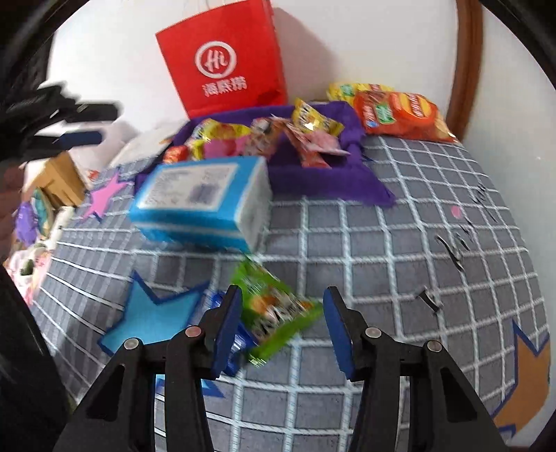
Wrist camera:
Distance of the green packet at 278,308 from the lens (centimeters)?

Maybe 14.5 centimeters.

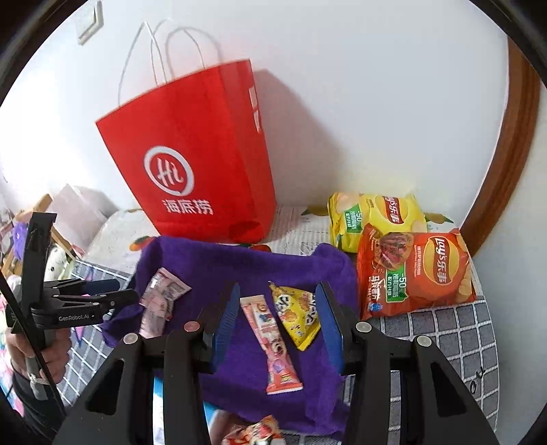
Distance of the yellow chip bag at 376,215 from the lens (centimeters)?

Maybe 28.8 centimeters.

